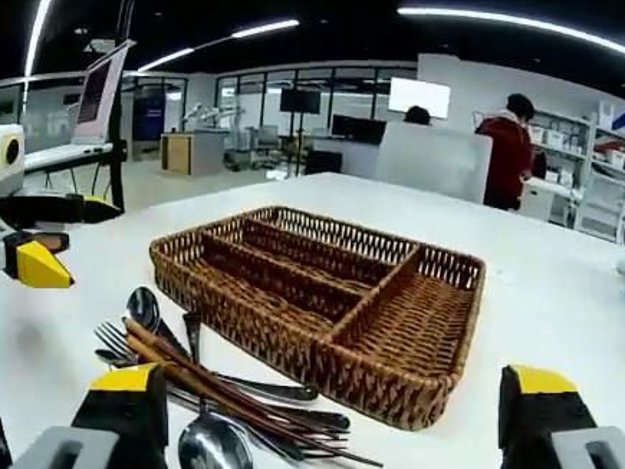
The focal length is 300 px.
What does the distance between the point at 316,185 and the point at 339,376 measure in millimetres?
862

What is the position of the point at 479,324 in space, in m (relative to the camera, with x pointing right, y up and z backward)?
(0.203, -0.110, -0.320)

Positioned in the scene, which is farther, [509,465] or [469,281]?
[469,281]

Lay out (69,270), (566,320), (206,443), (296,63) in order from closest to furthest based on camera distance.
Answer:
(206,443), (566,320), (69,270), (296,63)

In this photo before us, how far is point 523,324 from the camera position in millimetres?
314

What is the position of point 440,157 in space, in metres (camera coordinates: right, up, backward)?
(0.496, 0.307, -1.086)

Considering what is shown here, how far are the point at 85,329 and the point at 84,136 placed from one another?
62.1 centimetres

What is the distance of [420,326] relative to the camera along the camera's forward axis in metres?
0.302

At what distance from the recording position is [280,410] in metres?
0.194

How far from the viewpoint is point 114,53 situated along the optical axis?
544 millimetres

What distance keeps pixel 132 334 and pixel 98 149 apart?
1.609 feet

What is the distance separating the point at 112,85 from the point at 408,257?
2.342ft

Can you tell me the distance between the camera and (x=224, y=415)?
0.603ft

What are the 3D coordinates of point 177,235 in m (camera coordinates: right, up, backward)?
(-0.176, -0.001, -0.370)

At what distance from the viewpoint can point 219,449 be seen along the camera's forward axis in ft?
0.495

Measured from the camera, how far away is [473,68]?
3.681 m

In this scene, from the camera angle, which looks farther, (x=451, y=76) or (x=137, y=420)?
(x=451, y=76)

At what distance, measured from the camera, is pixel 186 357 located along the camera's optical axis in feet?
0.719

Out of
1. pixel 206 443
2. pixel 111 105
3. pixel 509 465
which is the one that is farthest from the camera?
pixel 111 105

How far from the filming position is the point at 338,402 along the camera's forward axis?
0.689 ft

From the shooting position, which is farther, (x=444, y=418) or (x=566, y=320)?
(x=566, y=320)

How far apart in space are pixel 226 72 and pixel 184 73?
94.5 centimetres

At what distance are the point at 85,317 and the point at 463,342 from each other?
0.381 m
